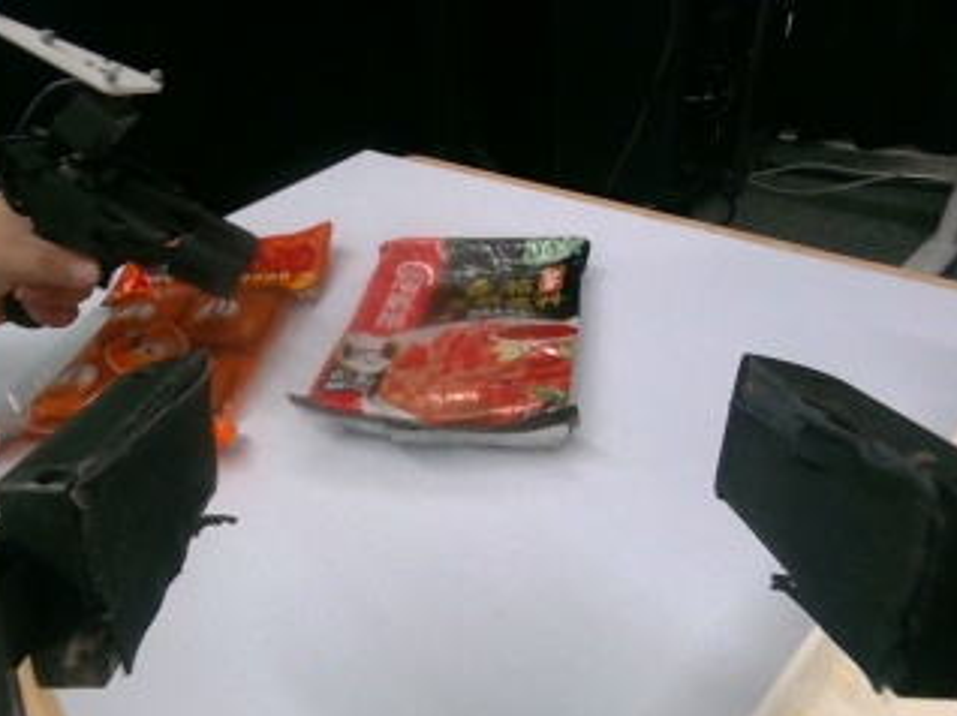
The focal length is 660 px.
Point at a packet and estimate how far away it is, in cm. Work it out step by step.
Position in the image: (443, 371)
Opposite edges: (338, 341), (576, 341)
Span in pixels = 576 − 338 = 238 px
Actual span ≈ 13.9 cm
Depth = focal length × actual span ÷ span in pixels = 660 × 13.9 ÷ 238 = 38.5 cm
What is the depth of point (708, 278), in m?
0.444
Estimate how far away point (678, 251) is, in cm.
47.8
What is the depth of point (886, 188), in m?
1.740
